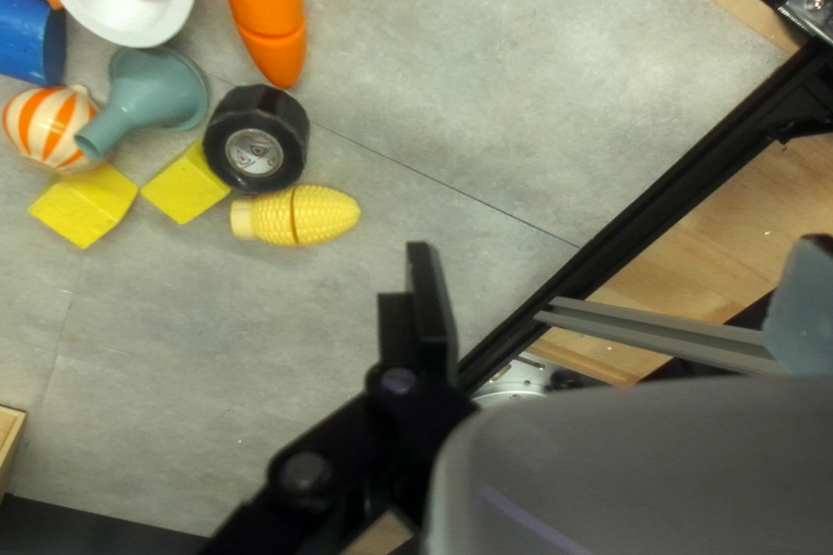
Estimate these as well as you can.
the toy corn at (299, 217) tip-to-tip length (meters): 0.080
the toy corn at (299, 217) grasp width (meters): 0.037
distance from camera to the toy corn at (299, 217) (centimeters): 36.7
